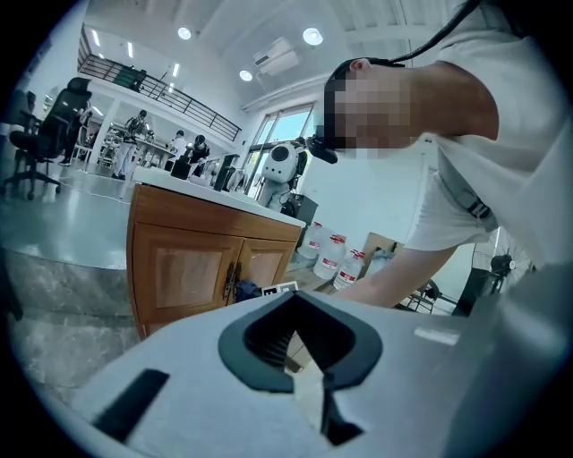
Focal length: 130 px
Operator: How far away from the viewer does the cabinet at (188, 267) sit, in meters? Answer in a sentence.
Robot: The distance between the lens and the cabinet at (188, 267) is 0.29 m.
Operator: Tell me how far into the scene the spot at (231, 203) sits, measured from the camera. (in meters) Answer in a sentence.
Robot: The scene depth at the spot at (231, 203) is 0.33 m.
Operator: Estimate the distance from the camera to the spot at (310, 183). (in meters) Answer in a sentence.
Robot: The spot at (310, 183) appears at a camera distance of 3.01 m.
Operator: From the spot at (231, 203), how far is the spot at (262, 142), in meters? Answer in a sentence.
Robot: A straight line from the spot at (231, 203) to the spot at (262, 142) would be 5.71 m long.
Operator: What depth does the camera see the spot at (330, 187) at, in meters? Answer in a sentence.
Robot: The estimated depth of the spot at (330, 187) from the camera is 2.71 m.
